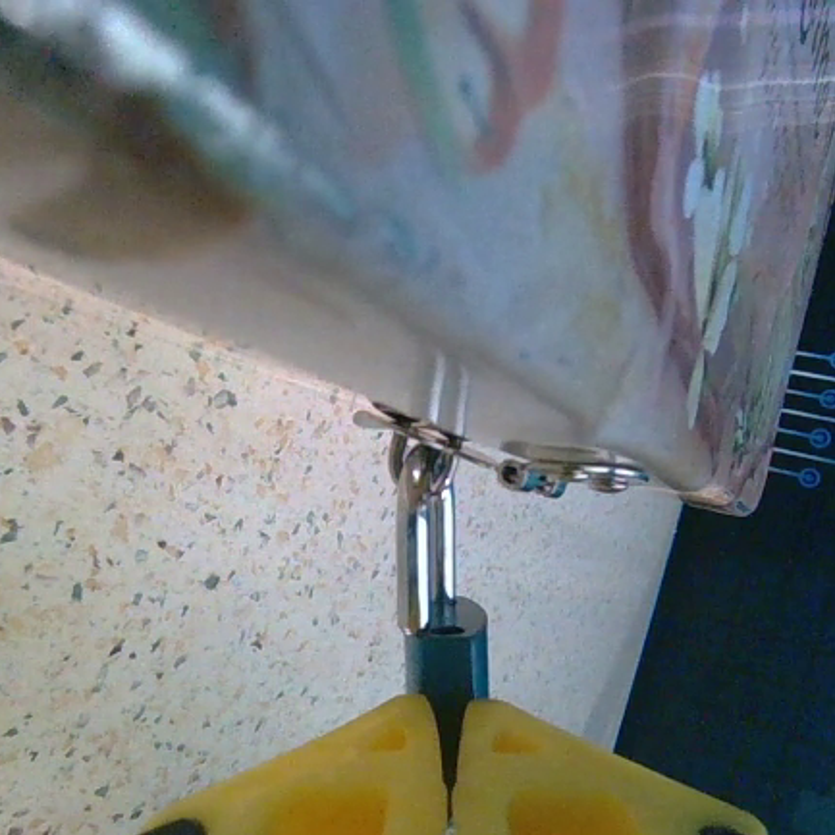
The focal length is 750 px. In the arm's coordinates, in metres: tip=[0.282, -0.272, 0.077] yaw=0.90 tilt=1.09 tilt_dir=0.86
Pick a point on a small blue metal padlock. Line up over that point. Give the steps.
Small blue metal padlock: pixel (448, 658)
Where the gripper would land: (86, 579)
Error right in the picture ≈ 0.001 m
Error up in the picture ≈ 0.012 m (as if seen from straight overhead; perspective puts the point's pixel below the landing spot)
Picture right, in the arm's axes = (cos(yaw), sin(yaw)) = (cos(0.90), sin(0.90)) = (0.622, 0.783)
Picture up, in the arm's axes = (-sin(yaw), cos(yaw)) = (-0.783, 0.622)
Move = error right * picture right + error up * picture up = 0.001 * (0.622, 0.783) + 0.012 * (-0.783, 0.622) = (-0.009, 0.008) m
Target = tip + move = (0.282, -0.272) + (-0.009, 0.008) = (0.273, -0.264) m
Distance to move = sqrt((-0.009)^2 + 0.008^2) = 0.012 m
Lined up to begin with (within 0.02 m)? 0.012 < 0.02, so yes
